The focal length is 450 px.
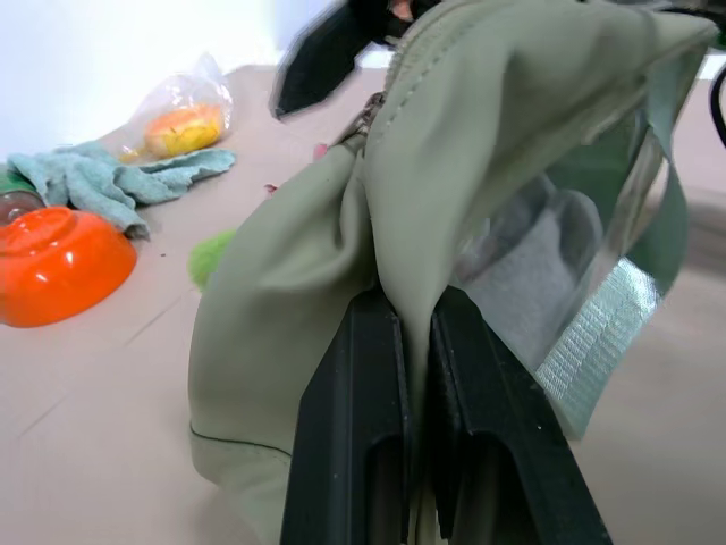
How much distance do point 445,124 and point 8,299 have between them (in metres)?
0.354

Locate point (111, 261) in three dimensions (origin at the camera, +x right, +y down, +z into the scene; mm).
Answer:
(-194, -8, 343)

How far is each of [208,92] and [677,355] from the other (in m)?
0.552

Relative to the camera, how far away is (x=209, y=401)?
105mm

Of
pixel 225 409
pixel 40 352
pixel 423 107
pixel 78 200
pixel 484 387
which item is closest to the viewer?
pixel 484 387

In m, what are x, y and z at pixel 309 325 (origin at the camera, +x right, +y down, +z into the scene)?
(-0.012, 0.011, 0.097)

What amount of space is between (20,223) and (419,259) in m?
0.374

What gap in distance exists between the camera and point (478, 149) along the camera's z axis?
0.082 m

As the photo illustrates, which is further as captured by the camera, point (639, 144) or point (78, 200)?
point (78, 200)

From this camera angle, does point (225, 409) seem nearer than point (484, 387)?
No

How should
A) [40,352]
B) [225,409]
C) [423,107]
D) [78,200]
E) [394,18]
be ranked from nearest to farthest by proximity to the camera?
[423,107] → [225,409] → [394,18] → [40,352] → [78,200]

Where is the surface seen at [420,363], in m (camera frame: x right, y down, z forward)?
(0.009, 0.015, 0.072)

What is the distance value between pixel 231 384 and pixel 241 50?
837 millimetres

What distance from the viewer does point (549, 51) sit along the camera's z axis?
0.093 metres

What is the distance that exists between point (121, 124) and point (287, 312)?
67.9cm

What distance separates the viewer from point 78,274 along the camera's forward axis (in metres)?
0.323

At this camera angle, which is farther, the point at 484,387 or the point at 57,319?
the point at 57,319

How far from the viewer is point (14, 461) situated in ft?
0.763

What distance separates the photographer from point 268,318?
9.5cm

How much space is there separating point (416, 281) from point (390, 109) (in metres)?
0.036

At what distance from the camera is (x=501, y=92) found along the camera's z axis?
0.089m

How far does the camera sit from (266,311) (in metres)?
0.095

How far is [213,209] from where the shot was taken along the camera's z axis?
1.366ft
